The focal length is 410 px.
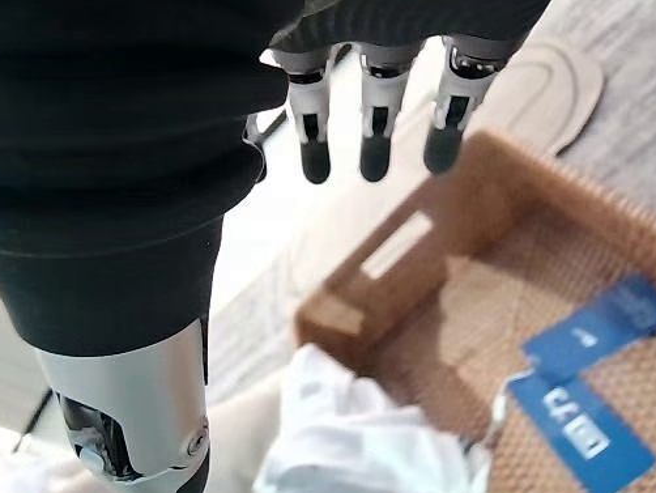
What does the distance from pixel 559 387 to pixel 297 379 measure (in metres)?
0.21

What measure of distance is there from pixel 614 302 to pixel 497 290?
0.10m

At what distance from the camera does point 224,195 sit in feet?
0.20

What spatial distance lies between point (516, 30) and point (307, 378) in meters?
0.29

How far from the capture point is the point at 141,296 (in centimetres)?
5.9

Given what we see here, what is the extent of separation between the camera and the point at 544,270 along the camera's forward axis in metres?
0.39

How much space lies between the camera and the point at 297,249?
3.450ft

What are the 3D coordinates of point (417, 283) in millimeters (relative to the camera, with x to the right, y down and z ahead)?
(101, 41, 458)

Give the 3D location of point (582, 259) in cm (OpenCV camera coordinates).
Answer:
(22.0, 1.2, 36.2)

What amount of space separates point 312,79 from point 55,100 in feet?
0.32

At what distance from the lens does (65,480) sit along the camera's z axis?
0.28 m

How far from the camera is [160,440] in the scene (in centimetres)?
7.1

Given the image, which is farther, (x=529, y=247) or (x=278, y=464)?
(x=529, y=247)

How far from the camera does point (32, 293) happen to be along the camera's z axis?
0.06m

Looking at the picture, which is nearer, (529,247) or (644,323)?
(644,323)

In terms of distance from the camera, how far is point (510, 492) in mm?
289

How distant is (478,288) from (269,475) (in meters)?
0.27

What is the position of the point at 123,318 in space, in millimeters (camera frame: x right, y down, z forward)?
(-30, 10, 59)

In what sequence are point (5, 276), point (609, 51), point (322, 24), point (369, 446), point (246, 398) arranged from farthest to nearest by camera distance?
point (609, 51), point (246, 398), point (369, 446), point (322, 24), point (5, 276)

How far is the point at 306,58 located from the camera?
0.12 metres

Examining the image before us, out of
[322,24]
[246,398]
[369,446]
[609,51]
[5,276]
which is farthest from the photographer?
[609,51]

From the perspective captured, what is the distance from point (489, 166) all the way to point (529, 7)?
328 mm
